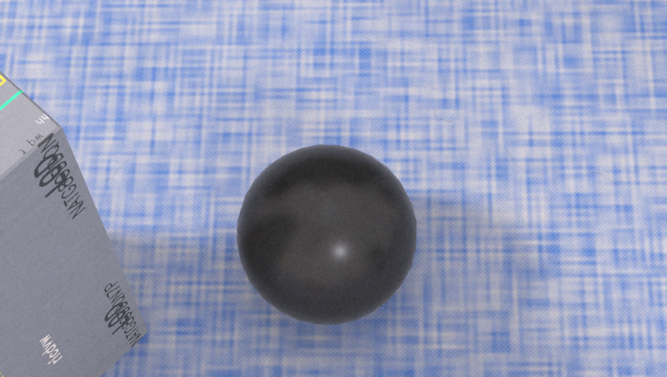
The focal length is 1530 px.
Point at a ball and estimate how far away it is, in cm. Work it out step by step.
Pixel: (326, 234)
Edges: (237, 234), (416, 234)
Span in pixels = 416 - 237 = 179 px
Actual span ≈ 6.5 cm
Depth = focal length * actual span / span in pixels = 1530 * 6.5 / 179 = 55.6 cm
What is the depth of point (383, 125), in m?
0.622
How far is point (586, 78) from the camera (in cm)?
62.8
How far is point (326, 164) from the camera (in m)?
0.544
